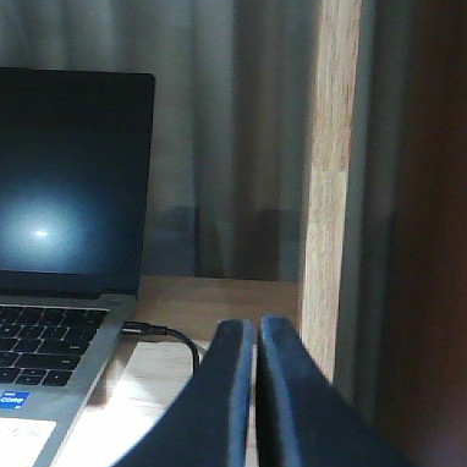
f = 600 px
- With respect to the gripper, is the blue stickers at pixel (16, 400) located on the left or on the right? Answer in a sentence.
- To grasp the blue stickers at pixel (16, 400), the jaws have to slide left.
- The blue stickers at pixel (16, 400): does the gripper go up or down in its camera picture to point straight at it? Answer in a sentence.
- To line up on the blue stickers at pixel (16, 400), the camera view shows the gripper should go down.
- Along the direction of approach, how far does the blue stickers at pixel (16, 400) lie ahead of the tips? Answer in a sentence.
- The gripper's remaining advance to be level with the blue stickers at pixel (16, 400) is 234 millimetres.
